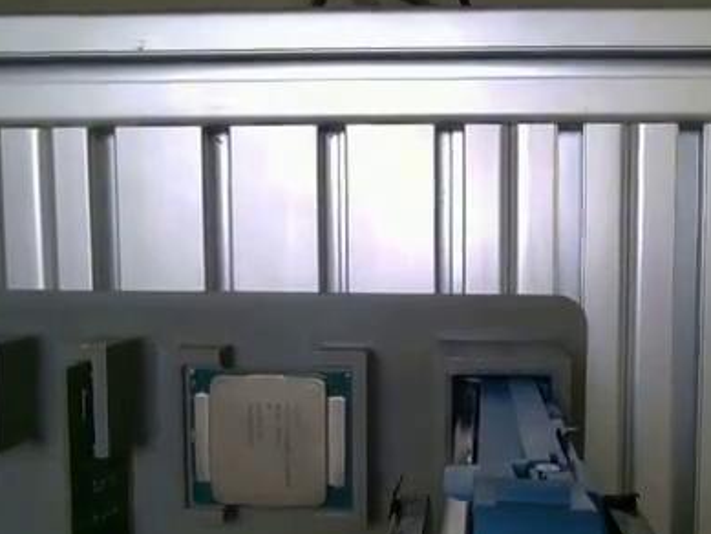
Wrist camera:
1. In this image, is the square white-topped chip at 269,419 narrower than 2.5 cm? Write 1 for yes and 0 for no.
0
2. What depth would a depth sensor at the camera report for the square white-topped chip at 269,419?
22.4 cm
